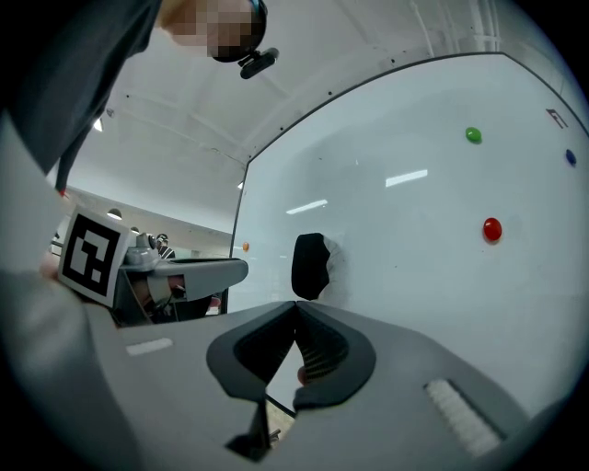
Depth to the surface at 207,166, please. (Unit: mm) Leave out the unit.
3050
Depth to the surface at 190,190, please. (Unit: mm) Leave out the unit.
3195
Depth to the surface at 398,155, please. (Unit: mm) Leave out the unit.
193
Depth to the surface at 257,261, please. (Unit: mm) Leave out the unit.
384
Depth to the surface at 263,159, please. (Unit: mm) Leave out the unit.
535
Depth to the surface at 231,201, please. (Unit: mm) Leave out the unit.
3989
